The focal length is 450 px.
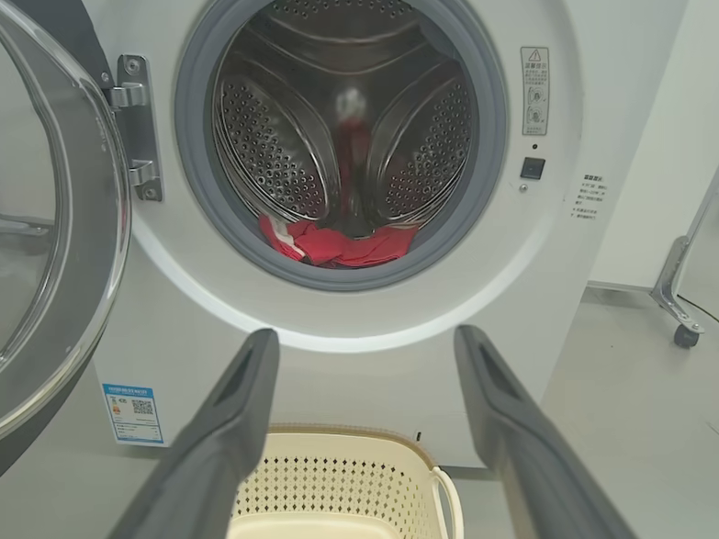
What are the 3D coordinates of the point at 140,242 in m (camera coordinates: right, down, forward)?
(-0.225, -0.026, 0.463)

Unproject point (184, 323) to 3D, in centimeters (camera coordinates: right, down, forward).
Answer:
(-19.7, 6.3, 50.6)

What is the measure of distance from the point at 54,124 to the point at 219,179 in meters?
0.195

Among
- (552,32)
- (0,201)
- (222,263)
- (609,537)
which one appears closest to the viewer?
(609,537)

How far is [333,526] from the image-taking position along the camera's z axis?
0.539 meters

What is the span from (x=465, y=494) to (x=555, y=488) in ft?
2.076

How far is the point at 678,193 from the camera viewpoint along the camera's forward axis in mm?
1035

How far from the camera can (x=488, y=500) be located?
0.618 metres

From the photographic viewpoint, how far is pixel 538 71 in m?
0.402

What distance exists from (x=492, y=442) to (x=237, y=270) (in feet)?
1.479

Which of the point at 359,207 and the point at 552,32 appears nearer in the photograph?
the point at 552,32

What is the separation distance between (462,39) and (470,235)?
0.193 meters

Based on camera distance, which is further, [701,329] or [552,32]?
[701,329]

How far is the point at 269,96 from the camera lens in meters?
0.697

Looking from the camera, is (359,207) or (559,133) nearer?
(559,133)

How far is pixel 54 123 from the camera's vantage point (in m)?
0.277

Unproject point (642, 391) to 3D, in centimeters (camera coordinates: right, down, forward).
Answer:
(56.4, 24.5, 88.7)

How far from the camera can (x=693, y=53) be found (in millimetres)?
884

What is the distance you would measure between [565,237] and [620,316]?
83.1 cm

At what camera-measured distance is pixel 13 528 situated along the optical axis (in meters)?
0.511

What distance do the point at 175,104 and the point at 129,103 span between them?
41 millimetres

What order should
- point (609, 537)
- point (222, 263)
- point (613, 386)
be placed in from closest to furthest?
1. point (609, 537)
2. point (222, 263)
3. point (613, 386)

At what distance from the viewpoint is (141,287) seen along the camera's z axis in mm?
484
